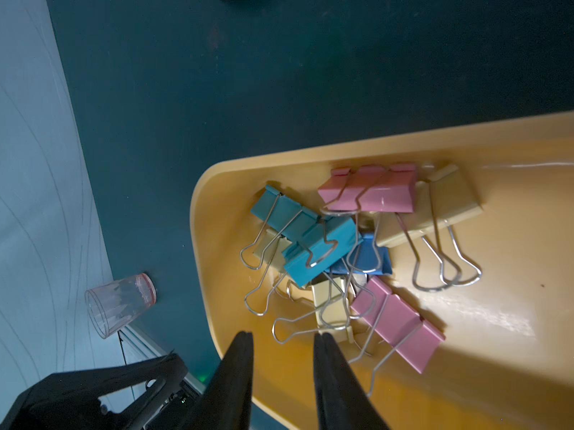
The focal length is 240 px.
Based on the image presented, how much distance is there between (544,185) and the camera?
0.386 feet

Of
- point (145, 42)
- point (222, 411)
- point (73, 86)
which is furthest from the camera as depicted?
point (73, 86)

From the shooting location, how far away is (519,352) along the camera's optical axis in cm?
13.7

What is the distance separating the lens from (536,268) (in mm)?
125

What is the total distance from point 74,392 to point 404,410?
0.200 metres

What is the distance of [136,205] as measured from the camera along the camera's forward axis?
36.8 centimetres

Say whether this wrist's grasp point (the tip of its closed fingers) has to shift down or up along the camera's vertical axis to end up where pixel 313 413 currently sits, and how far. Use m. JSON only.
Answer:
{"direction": "down", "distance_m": 0.072}

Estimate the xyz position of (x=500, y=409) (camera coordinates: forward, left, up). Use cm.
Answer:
(14.6, -12.1, -10.4)

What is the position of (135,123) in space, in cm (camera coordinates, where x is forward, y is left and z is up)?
(31.7, 20.8, 11.7)

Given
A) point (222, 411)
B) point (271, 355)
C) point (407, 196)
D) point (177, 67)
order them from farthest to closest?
point (177, 67) → point (271, 355) → point (407, 196) → point (222, 411)

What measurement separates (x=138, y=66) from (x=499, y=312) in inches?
15.68

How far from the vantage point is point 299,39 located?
169 millimetres

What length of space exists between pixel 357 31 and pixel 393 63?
30 millimetres

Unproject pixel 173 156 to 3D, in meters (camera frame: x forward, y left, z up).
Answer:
(0.282, 0.136, 0.066)

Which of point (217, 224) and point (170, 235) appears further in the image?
point (170, 235)

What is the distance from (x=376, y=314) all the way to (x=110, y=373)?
177 millimetres

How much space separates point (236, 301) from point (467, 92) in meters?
0.196

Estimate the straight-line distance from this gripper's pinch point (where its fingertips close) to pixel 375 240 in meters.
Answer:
0.088

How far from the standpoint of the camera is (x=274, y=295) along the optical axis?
0.225 m

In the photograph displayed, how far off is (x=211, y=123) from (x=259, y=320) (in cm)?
17.8

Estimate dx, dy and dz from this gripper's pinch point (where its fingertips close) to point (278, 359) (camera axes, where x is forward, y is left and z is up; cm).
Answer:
(9.8, 0.3, -5.8)

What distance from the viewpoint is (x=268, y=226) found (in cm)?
20.5

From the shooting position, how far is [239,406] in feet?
0.209

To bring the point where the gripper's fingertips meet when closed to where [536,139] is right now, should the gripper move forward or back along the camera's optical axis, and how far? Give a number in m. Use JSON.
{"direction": "back", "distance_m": 0.026}

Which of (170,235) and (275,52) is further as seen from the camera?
(170,235)

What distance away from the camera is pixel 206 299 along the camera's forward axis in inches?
7.26

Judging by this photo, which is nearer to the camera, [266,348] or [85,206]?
[266,348]
